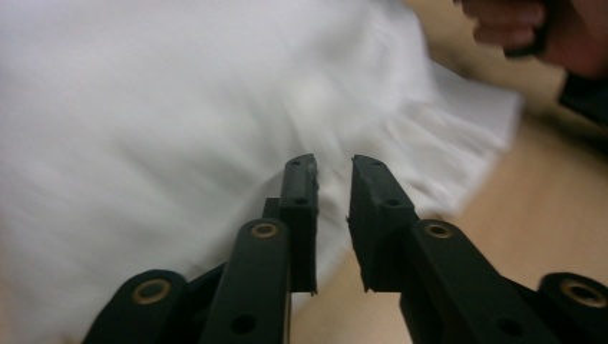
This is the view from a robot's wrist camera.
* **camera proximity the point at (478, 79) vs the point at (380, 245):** The point at (380, 245)
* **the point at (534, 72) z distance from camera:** 0.269 m
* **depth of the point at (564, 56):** 0.194 m
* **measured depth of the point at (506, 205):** 0.181 m
